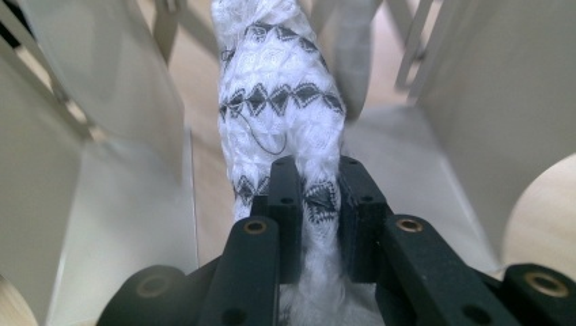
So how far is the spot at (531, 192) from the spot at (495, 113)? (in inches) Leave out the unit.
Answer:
3
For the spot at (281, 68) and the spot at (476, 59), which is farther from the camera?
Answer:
spot at (476, 59)
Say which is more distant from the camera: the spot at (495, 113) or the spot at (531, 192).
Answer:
spot at (531, 192)
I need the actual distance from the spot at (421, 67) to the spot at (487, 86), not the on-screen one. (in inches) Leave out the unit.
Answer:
2
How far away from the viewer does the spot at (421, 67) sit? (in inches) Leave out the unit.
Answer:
8
